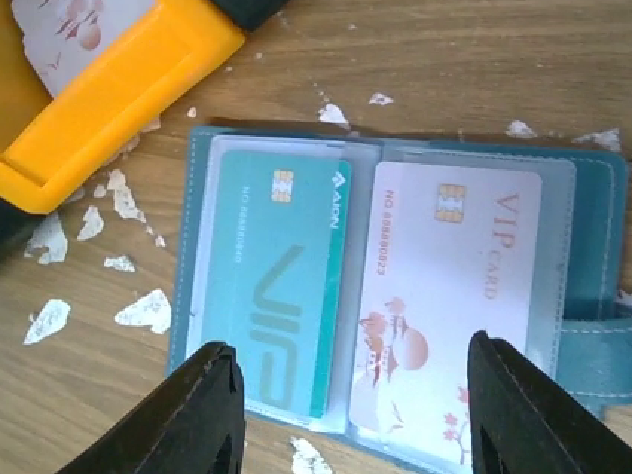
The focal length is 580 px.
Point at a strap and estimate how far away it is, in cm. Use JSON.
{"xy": [600, 367], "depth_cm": 14.9}
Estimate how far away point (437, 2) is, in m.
0.195
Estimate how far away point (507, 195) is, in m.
0.167
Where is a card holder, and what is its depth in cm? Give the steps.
Pixel: (339, 259)
Edge pixels: (400, 464), (420, 141)
Span in pixels = √((420 - 400)² + (464 - 141)²) = 324 px
Physical span ≈ 9.9 cm
Distance = focal length · physical span / span in pixels = 580 · 9.9 / 324 = 17.7 cm
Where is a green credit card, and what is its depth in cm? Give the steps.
Pixel: (272, 286)
Edge pixels: (260, 402), (287, 155)
Span in pixels = √((287 - 260)² + (402 - 155)²) = 248 px
Physical span ≈ 8.6 cm
Distance = focal length · physical span / span in pixels = 580 · 8.6 / 248 = 20.1 cm
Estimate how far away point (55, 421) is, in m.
0.267
